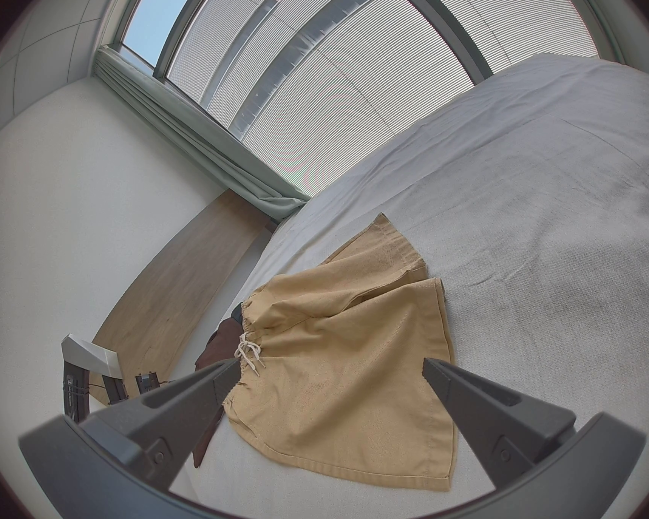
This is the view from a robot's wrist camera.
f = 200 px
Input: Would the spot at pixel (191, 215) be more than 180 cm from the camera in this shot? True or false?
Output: false
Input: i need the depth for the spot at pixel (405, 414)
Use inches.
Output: Close to 5.6 in.
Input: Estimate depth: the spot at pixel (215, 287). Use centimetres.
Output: I'd say 100.4 cm.
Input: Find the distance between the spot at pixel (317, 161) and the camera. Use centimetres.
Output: About 116.3 cm.
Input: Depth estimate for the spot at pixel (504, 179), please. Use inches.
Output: Approximately 8.4 in.
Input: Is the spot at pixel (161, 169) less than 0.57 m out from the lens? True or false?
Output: false
